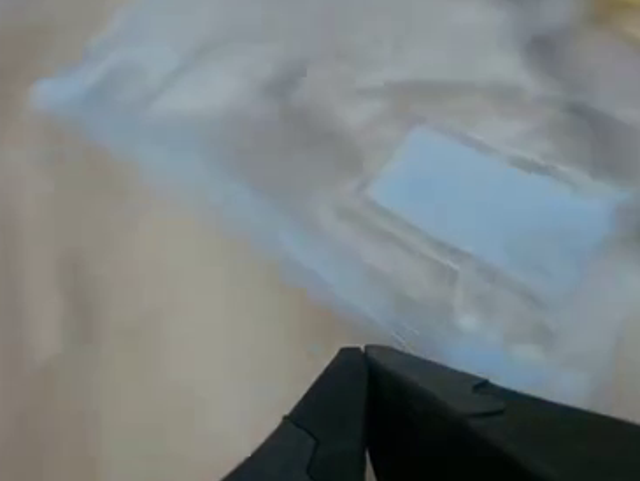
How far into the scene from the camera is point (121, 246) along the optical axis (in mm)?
140

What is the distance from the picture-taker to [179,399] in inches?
4.74

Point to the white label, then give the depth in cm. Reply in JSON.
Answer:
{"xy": [491, 211], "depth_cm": 11.4}

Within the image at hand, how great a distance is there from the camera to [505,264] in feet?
0.360

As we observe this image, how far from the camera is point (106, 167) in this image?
15.1 centimetres

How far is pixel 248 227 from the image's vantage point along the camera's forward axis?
0.131 meters

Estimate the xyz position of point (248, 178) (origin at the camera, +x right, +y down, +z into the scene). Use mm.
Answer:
(-17, -15, 136)

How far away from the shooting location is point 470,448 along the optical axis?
0.062 metres

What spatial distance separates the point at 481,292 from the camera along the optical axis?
0.358 ft

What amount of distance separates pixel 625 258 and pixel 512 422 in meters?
0.055

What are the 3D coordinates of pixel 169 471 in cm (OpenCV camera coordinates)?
(-3.1, 4.8, 11.5)

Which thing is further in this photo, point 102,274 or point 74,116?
point 74,116

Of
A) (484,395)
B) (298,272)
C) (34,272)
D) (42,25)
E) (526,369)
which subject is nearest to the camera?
(484,395)

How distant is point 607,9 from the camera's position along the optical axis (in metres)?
0.123

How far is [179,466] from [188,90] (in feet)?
0.308

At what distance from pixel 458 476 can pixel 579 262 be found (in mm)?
59

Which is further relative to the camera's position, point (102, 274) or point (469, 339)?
point (102, 274)
